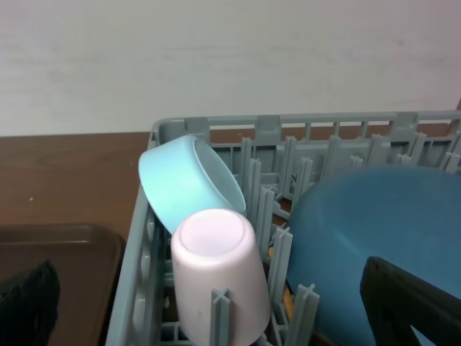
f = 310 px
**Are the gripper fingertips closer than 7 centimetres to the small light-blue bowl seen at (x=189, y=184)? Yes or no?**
no

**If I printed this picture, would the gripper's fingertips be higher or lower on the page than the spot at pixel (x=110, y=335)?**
higher

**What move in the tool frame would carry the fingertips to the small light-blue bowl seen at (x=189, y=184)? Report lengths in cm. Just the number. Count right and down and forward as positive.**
(-1, 4, 15)

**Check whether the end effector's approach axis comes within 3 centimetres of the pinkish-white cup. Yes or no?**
no

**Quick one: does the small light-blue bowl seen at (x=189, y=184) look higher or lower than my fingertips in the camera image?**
higher

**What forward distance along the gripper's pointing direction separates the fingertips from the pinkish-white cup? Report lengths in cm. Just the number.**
8

